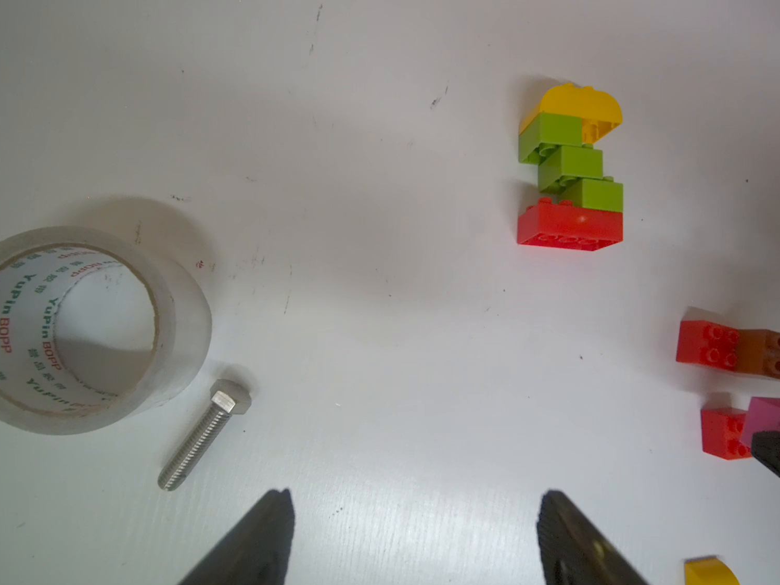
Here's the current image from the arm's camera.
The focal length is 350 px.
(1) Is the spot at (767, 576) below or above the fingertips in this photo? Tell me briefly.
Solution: In the photo, the spot at (767, 576) is below the fingertips.
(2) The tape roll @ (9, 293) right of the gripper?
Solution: No.
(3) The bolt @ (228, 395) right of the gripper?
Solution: No.
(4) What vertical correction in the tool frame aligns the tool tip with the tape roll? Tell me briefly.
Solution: Estimate: 1.6 cm up.
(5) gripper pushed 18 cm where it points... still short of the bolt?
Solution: No.
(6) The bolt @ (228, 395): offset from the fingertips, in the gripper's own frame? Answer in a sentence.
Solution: It's 10.9 cm left, 4.4 cm down and 9.7 cm forward in the gripper's frame.
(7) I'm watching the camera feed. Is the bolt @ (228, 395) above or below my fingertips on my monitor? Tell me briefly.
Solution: The bolt @ (228, 395) appears above the fingertips in the shot.
